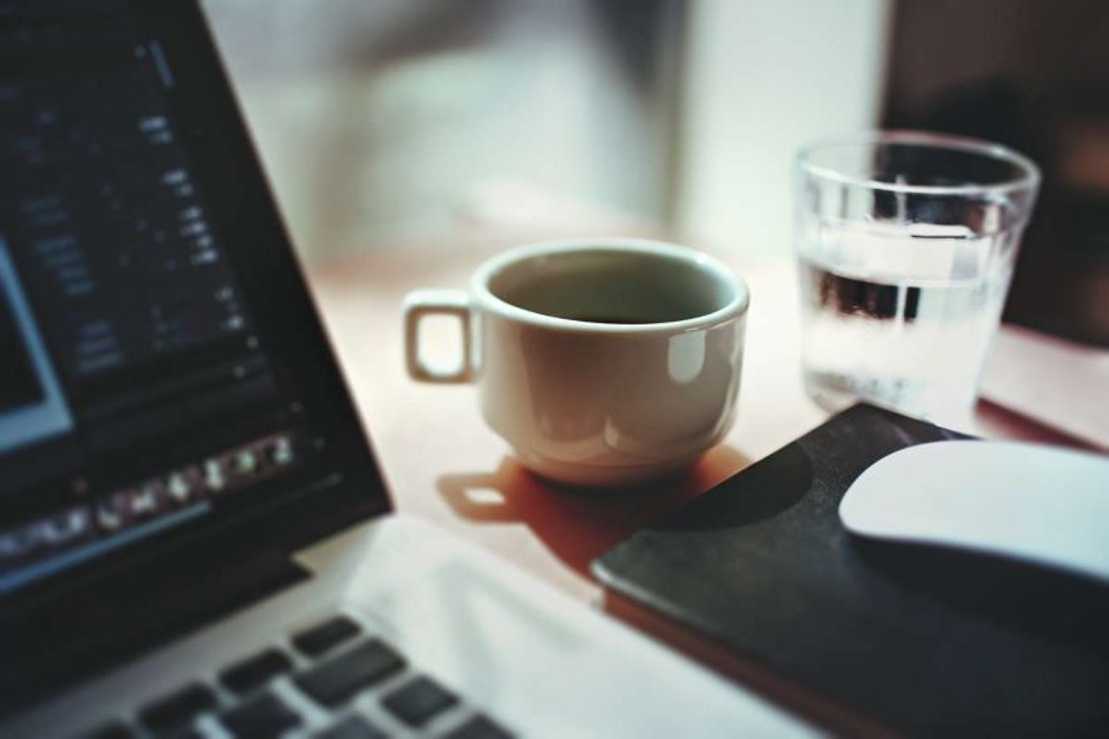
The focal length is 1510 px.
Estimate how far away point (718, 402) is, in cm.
44.2
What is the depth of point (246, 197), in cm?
42.2
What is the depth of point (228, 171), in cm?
41.9
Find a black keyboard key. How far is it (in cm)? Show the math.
Pixel: (350, 673)
Edges: (304, 691), (399, 655)
Apparent size = √((399 - 304)² + (691 - 655)²) = 102 px
True size ≈ 2.5 cm
Distance from the camera = focal length × true size / apparent size = 1510 × 2.5 / 102 = 37.0 cm
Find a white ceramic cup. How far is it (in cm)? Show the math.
Pixel: (596, 355)
Edges: (405, 333), (738, 369)
Apparent size = √((738 - 405)² + (369 - 333)²) = 335 px
True size ≈ 9.8 cm
Distance from the camera = focal length × true size / apparent size = 1510 × 9.8 / 335 = 44.2 cm
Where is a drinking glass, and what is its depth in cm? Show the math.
Pixel: (905, 265)
Edges: (878, 404), (933, 135)
Apparent size = √((933 - 878)² + (404 - 135)²) = 275 px
True size ≈ 9.1 cm
Distance from the camera = focal length × true size / apparent size = 1510 × 9.1 / 275 = 50.0 cm
